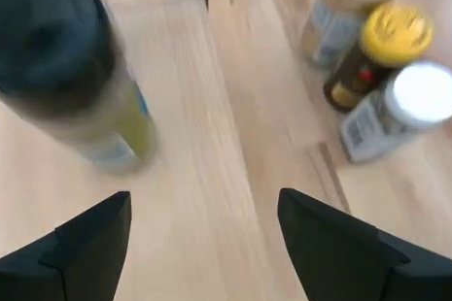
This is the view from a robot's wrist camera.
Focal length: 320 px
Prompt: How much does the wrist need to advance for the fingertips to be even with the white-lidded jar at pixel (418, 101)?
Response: 12.4 cm along the approach axis.

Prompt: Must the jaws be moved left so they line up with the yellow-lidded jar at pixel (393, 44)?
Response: nope

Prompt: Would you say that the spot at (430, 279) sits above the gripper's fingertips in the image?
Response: Nope.

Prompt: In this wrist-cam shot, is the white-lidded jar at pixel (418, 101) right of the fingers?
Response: yep

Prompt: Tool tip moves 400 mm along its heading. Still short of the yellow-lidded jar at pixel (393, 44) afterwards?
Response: nope

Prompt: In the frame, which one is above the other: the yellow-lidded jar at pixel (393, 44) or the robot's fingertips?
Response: The yellow-lidded jar at pixel (393, 44) appears above the robot's fingertips in the frame.

